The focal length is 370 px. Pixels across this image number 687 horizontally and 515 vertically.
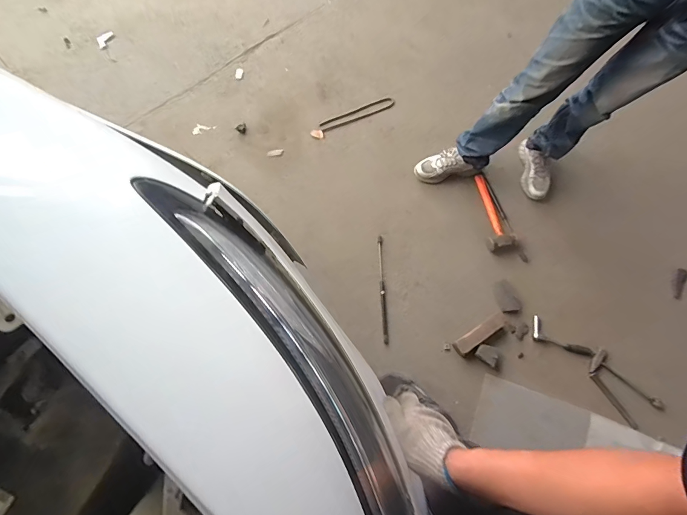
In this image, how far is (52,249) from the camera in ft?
1.198

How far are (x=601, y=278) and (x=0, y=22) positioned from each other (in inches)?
111.93

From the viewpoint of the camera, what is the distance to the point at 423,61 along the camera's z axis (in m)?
1.696

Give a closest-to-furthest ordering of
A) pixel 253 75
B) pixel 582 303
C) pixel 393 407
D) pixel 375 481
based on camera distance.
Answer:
1. pixel 375 481
2. pixel 393 407
3. pixel 582 303
4. pixel 253 75

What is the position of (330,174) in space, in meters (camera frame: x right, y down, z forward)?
(-0.052, -0.328, 1.460)

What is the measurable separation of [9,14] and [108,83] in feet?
2.198

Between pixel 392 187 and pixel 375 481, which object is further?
pixel 392 187

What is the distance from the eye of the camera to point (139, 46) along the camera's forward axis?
65.96 inches

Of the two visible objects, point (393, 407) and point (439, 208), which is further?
point (439, 208)

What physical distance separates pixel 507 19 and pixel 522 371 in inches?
63.46

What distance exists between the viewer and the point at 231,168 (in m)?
1.455

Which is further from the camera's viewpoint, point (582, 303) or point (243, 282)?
point (582, 303)

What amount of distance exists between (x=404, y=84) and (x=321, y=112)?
383mm

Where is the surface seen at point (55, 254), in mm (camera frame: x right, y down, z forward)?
(-284, -3, 363)

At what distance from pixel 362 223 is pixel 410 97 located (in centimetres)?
62.2

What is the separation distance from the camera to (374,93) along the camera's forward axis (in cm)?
159.7

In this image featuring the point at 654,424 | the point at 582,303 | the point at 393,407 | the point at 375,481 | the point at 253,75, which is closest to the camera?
the point at 375,481

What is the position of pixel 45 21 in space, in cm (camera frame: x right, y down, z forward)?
(-137.2, -108.5, 168.7)

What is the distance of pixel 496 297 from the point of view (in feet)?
4.360

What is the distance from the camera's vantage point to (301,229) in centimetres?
136.3

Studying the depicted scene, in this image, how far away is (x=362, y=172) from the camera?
1.465m

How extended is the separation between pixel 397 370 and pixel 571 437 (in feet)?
2.003

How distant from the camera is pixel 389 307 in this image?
1318mm
